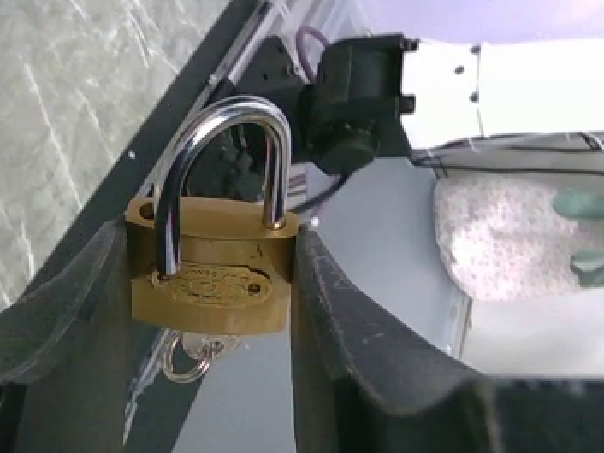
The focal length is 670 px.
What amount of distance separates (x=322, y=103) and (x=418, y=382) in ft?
1.327

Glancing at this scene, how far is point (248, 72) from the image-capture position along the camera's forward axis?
1.817 feet

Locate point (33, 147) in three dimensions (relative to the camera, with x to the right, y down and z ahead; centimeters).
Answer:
(-15.5, -4.5, 37.3)

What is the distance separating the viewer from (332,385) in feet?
0.244

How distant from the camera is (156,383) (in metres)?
0.442

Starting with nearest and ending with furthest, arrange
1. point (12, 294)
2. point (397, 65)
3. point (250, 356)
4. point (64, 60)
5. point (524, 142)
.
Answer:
point (12, 294) < point (64, 60) < point (397, 65) < point (250, 356) < point (524, 142)

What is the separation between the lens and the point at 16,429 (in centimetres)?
6.3

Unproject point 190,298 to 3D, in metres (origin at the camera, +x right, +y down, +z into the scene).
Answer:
(-0.024, 0.015, 0.146)

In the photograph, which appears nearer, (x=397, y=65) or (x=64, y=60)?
(x=64, y=60)

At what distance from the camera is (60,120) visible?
1.281ft

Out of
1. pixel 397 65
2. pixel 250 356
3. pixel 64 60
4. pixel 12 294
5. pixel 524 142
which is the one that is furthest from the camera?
pixel 524 142

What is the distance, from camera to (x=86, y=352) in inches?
3.49

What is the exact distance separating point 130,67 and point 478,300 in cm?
68.6

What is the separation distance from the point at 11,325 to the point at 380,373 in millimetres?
49

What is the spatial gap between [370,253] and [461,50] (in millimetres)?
332

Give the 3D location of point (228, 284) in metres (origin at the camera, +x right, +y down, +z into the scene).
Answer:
(-0.016, 0.012, 0.145)

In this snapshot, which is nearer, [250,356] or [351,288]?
[351,288]

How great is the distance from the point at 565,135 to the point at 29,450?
2.564 ft

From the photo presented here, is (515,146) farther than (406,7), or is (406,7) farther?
(515,146)

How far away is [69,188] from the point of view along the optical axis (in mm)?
395

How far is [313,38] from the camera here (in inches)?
25.93

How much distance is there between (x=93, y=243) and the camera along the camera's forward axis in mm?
124

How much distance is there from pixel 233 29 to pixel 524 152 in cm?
40.8
